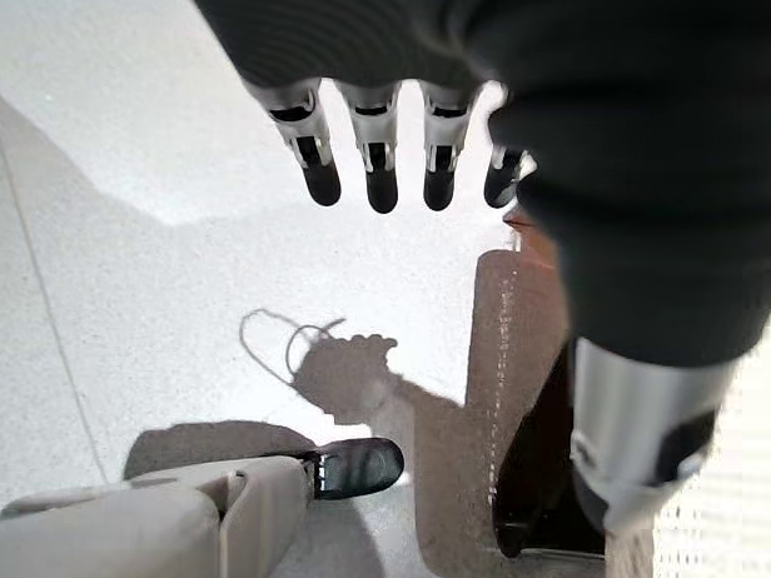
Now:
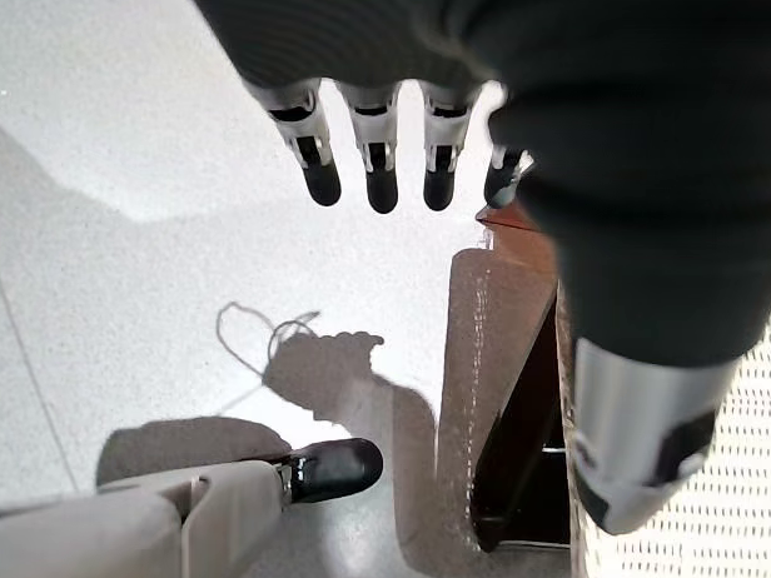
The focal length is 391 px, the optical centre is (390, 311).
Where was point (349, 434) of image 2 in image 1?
[371, 433]
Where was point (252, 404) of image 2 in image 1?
[275, 400]
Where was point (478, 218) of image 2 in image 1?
[506, 219]
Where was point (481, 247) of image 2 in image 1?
[507, 248]
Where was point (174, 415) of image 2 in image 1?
[200, 409]
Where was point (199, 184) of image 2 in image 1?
[230, 185]
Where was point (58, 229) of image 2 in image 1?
[96, 227]
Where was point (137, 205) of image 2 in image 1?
[170, 205]
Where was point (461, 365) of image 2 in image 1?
[484, 368]
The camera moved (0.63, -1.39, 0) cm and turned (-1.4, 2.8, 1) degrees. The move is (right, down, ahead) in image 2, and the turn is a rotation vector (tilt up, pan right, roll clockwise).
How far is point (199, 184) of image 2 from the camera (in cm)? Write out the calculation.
Same point in image 1: (230, 185)
Lens distortion: small
With the camera's turn undone = (230, 185) rotated by (1.4, -2.8, -1) degrees = (203, 175)
Parallax in y = 175 - 184 = -9 px, too small to triangulate
Depth ≈ 56.6 cm
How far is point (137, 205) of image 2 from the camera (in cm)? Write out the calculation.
Same point in image 1: (170, 205)
Lens distortion: small
With the camera's turn undone = (170, 205) rotated by (1.4, -2.8, -1) degrees = (140, 196)
Parallax in y = 196 - 205 = -9 px, too small to triangulate
Depth ≈ 54.3 cm
